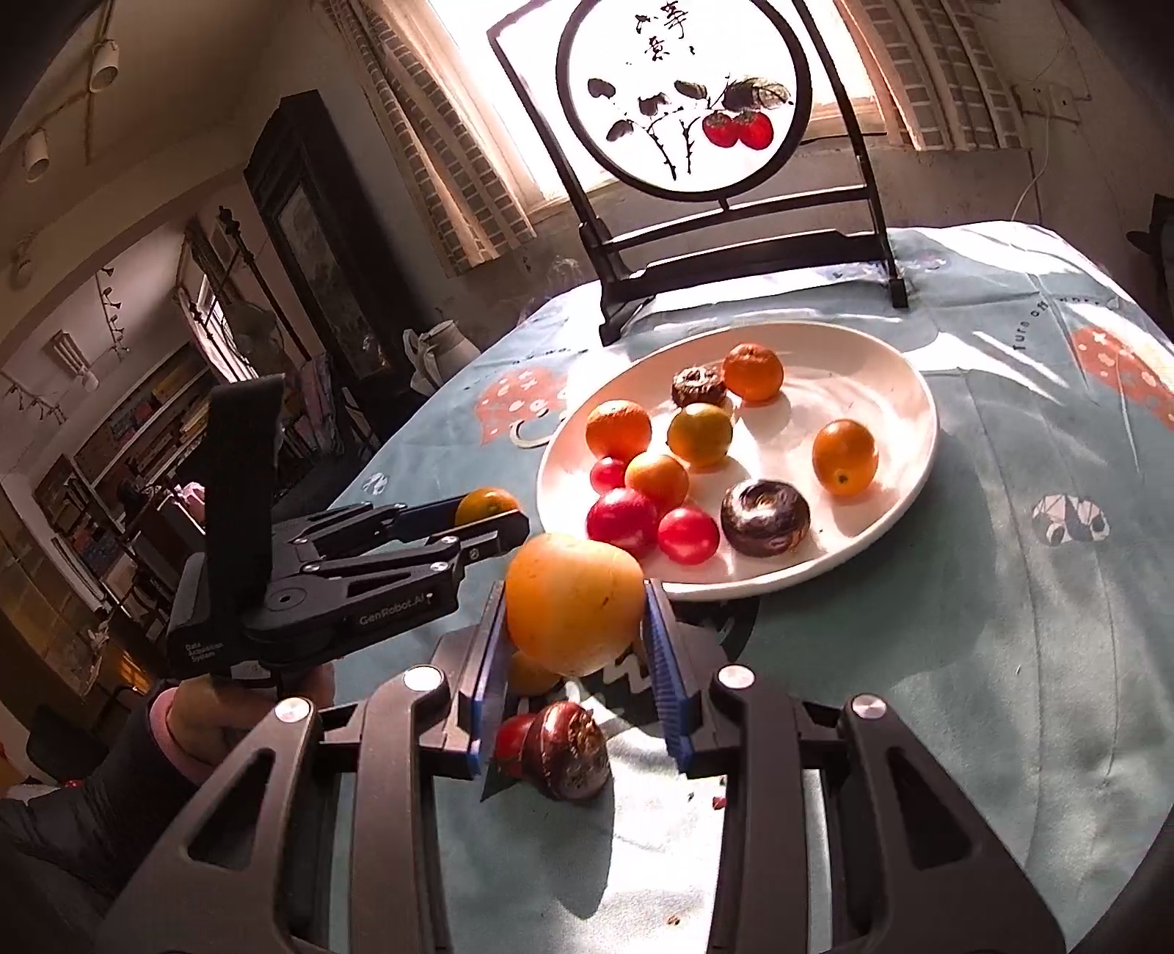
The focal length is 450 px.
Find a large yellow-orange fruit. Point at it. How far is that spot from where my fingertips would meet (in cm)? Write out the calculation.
Where the fingertips would meet: pixel (585, 603), depth ≈ 12.9 cm
Large yellow-orange fruit: pixel (572, 594), depth ≈ 10.3 cm
Ahead = object depth - fingertip depth = 10.3 - 12.9 = -2.6 cm
Right of the fingertips ≈ -0.3 cm
Down from the fingertips ≈ -0.9 cm
Straight-line distance = sqrt(ahead^2 + right^2 + down^2) = sqrt((-2.6)^2 + (-0.3)^2 + (-0.9)^2) = 2.8 cm
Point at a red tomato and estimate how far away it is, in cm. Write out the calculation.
Pixel: (687, 534)
Edge pixels: (657, 536), (719, 536)
Size in the image = 719 - 657 = 62 px
Real size ≈ 3.1 cm
Distance from the camera = focal length * real size / size in the image = 450 * 3.1 / 62 = 22.5 cm
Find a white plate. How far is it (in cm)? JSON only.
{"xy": [841, 372], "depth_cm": 28.2}
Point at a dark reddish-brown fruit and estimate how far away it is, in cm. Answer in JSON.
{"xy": [564, 750], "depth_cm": 14.8}
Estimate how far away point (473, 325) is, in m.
1.563
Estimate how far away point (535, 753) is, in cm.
15.0
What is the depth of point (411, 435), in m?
0.537
